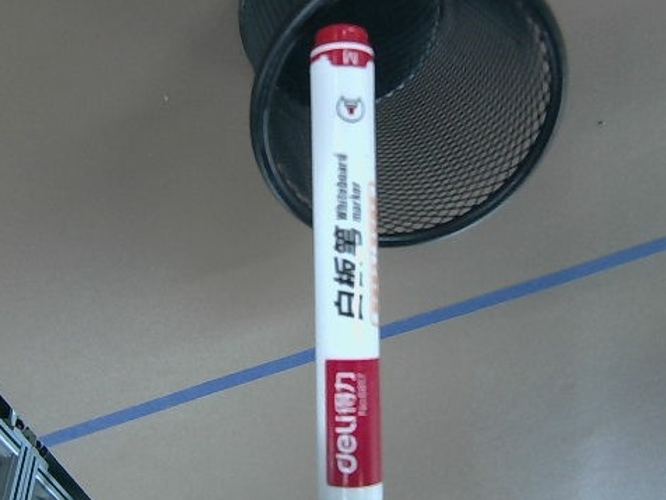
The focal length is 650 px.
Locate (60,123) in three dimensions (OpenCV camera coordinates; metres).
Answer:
(-0.119, -0.055, 0.278)

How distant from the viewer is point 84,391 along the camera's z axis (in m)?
0.373

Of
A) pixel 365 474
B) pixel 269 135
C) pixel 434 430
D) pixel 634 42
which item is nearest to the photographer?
pixel 365 474

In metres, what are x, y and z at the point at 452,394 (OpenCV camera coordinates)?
(0.078, 0.094, 0.432)

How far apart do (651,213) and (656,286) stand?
58 millimetres

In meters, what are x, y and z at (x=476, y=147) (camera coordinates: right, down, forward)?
(0.051, -0.037, 0.235)

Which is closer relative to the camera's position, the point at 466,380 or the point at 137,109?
the point at 137,109

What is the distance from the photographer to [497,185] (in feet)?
0.720

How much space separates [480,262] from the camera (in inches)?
14.54

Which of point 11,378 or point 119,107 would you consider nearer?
point 119,107

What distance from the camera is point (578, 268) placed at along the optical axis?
0.385m

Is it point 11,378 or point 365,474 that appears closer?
point 365,474

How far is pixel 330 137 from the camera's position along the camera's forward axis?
14.4 cm

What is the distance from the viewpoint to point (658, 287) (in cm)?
40.6

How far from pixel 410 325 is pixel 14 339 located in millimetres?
221

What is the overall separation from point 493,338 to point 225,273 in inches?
6.84

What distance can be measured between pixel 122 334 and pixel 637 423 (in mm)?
373

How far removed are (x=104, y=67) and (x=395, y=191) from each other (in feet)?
0.438

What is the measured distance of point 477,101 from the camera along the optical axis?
242mm

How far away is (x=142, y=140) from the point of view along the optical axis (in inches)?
11.41

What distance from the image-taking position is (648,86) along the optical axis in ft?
1.051

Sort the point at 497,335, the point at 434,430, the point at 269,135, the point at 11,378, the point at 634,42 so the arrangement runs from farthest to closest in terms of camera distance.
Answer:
the point at 434,430 > the point at 497,335 > the point at 11,378 > the point at 634,42 > the point at 269,135

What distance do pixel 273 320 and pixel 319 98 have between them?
0.770 ft
